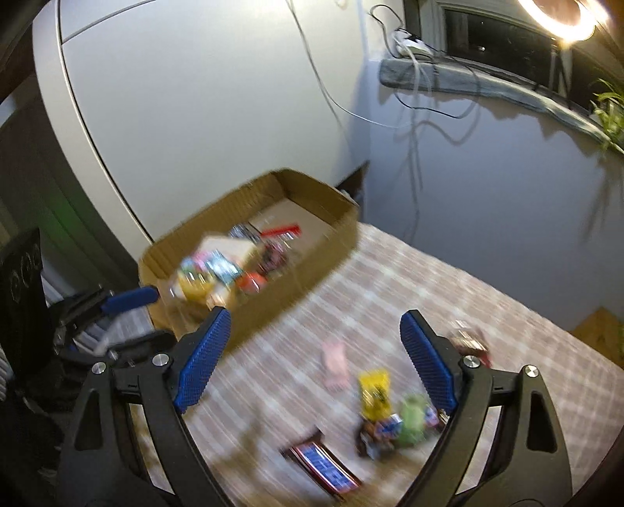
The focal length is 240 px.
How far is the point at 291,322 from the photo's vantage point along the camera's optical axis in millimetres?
252

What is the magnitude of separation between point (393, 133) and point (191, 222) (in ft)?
1.881

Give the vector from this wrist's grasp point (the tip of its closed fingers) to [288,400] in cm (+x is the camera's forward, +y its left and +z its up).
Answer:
(6.4, 2.5, -11.0)

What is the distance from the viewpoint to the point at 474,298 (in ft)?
0.759

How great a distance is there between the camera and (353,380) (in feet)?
0.656

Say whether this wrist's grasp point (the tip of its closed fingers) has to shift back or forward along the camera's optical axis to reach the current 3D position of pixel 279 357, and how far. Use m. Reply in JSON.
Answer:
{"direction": "forward", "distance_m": 0.096}

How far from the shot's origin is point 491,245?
1.862ft

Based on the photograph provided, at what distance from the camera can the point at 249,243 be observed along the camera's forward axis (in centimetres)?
29.8

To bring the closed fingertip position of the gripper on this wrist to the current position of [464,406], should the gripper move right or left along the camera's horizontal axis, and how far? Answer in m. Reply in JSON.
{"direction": "right", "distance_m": 0.042}

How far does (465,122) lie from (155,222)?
673 millimetres

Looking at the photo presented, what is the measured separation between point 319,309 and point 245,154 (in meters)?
0.292

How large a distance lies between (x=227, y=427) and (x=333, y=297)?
18.5 cm

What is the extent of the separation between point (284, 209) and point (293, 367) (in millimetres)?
243

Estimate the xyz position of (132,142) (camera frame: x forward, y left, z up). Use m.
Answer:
(0.226, 0.238, 0.137)

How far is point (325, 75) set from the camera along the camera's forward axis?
426 millimetres

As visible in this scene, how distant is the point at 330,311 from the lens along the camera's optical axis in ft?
0.835

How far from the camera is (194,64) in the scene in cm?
23.5

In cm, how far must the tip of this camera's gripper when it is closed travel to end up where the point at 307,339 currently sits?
12.3

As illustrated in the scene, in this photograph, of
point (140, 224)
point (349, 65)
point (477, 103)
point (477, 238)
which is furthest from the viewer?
point (477, 238)

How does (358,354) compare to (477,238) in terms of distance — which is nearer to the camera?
(358,354)

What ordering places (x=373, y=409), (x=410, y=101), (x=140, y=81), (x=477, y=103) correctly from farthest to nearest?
1. (x=410, y=101)
2. (x=477, y=103)
3. (x=140, y=81)
4. (x=373, y=409)

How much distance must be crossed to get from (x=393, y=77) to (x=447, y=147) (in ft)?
0.738

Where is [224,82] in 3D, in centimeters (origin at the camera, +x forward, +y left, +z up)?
(28.8, 13.7, 25.1)

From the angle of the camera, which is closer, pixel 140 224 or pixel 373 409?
pixel 373 409

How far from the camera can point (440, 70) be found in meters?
0.383

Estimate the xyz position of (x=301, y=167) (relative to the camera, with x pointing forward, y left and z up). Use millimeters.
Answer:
(514, 26, 175)

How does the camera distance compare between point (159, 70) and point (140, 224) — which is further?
point (140, 224)
